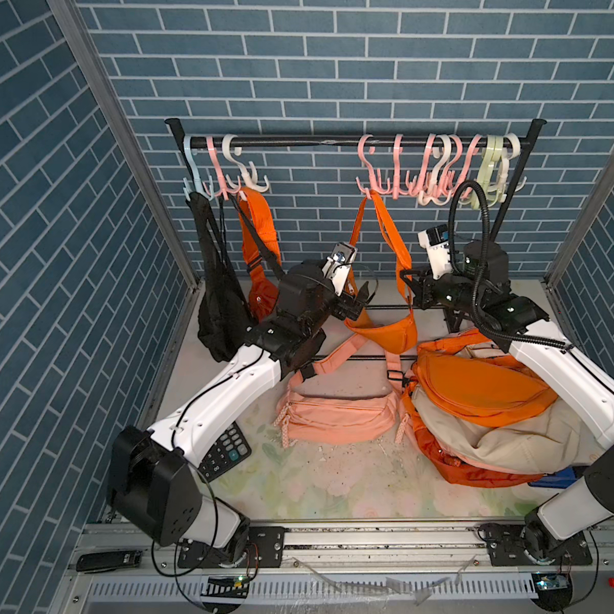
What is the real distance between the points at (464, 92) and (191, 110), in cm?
61.9
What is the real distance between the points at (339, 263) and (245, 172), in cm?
26.9
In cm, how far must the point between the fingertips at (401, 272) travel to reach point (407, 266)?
2.5
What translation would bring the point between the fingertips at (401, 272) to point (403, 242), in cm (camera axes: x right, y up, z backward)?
0.0, 5.6, 2.9
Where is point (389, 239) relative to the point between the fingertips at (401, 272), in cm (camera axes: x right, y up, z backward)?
-2.8, 6.0, 4.0
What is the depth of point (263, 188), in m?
0.747
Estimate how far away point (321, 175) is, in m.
0.983
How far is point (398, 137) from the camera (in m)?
0.654
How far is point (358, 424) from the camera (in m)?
0.850
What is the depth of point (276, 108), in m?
0.859
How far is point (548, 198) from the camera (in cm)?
105.2
